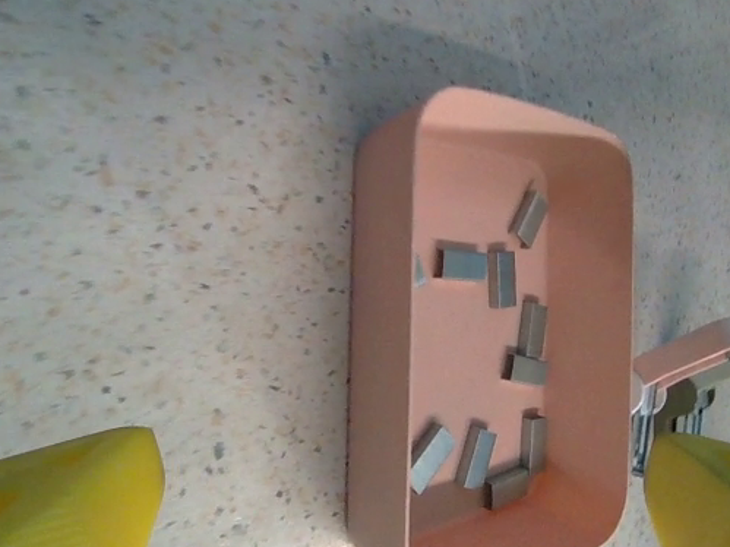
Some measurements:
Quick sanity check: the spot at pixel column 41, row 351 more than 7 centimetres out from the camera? Yes.
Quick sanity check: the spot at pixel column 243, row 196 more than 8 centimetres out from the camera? Yes.
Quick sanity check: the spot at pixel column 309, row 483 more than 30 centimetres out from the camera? No.
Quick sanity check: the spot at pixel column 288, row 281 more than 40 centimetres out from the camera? No.
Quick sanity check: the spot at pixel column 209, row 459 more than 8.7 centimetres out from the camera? Yes.
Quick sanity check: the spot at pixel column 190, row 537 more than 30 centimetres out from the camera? No.
